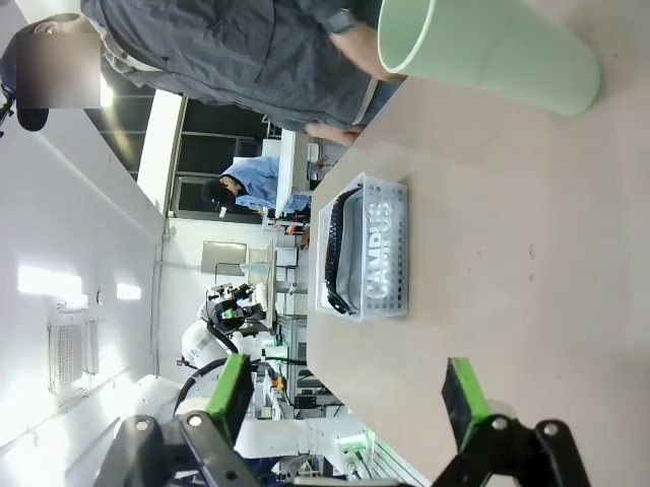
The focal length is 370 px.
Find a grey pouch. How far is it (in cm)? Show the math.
Location: (343, 258)
Endpoints: (342, 312), (345, 192)
Size in pixels = √((345 - 342)² + (312 - 192)²) = 120 px
Real size ≈ 17.9 cm
Distance from the camera = focal length · real size / size in pixels = 370 · 17.9 / 120 = 55.2 cm
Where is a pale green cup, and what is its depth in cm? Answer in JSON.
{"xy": [495, 46], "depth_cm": 17.6}
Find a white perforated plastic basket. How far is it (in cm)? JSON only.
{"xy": [384, 266], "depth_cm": 51.7}
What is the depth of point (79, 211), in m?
2.714
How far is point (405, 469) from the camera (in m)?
0.739
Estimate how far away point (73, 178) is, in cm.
254.3
